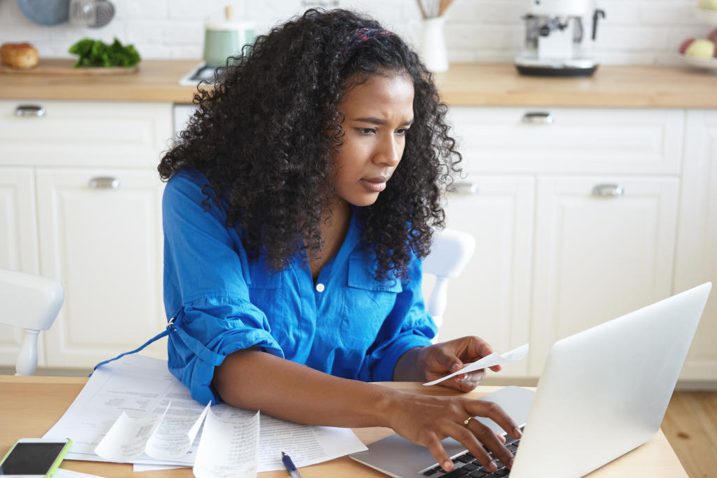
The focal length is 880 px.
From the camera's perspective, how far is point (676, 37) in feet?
9.91

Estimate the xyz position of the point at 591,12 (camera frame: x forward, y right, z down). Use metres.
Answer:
(3.00, 0.80, -0.78)

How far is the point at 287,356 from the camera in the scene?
4.44ft

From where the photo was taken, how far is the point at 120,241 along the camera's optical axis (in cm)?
259

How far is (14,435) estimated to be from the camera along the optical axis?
41.1 inches

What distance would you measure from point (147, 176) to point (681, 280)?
63.1 inches

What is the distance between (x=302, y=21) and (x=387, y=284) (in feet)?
1.41

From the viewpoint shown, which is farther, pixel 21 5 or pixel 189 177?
pixel 21 5

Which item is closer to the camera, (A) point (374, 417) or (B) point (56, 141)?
(A) point (374, 417)

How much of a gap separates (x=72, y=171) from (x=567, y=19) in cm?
159

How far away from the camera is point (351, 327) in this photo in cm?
138

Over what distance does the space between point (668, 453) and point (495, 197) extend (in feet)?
5.11

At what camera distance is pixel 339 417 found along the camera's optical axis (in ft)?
3.55

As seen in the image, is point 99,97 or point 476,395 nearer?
point 476,395

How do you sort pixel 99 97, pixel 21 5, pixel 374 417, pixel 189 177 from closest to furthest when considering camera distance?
pixel 374 417
pixel 189 177
pixel 99 97
pixel 21 5

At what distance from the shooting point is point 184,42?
3068 mm

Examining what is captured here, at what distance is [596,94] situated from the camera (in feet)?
7.98

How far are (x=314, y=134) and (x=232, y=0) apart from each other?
1.92 meters

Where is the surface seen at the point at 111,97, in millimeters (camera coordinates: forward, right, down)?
(2453, -689, -395)

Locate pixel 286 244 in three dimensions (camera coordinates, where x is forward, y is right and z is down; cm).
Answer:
(127, -10, 1)

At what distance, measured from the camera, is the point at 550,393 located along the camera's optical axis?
84 cm

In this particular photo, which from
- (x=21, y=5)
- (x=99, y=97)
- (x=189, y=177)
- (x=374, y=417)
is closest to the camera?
(x=374, y=417)

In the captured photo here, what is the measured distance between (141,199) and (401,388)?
5.13ft
